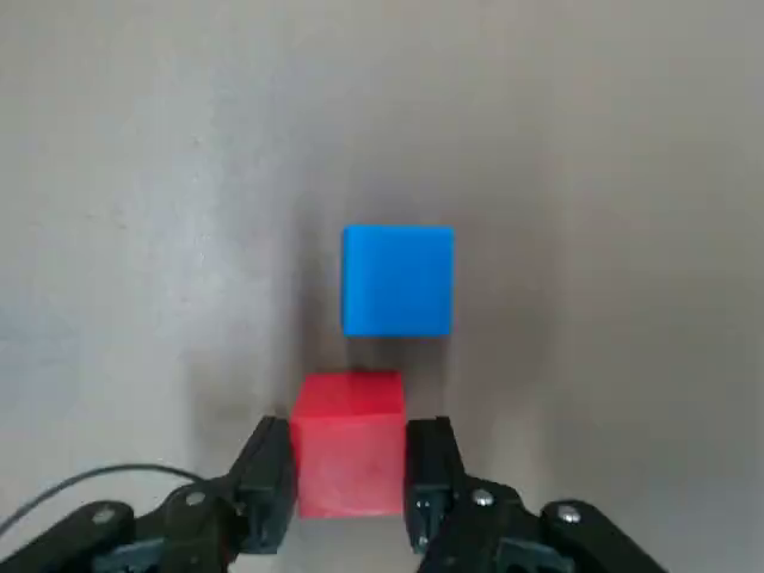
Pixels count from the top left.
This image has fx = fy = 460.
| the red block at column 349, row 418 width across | 3.2 centimeters. |
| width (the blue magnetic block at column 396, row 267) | 3.4 centimeters. |
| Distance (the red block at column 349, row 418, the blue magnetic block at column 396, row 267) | 4.8 centimeters. |
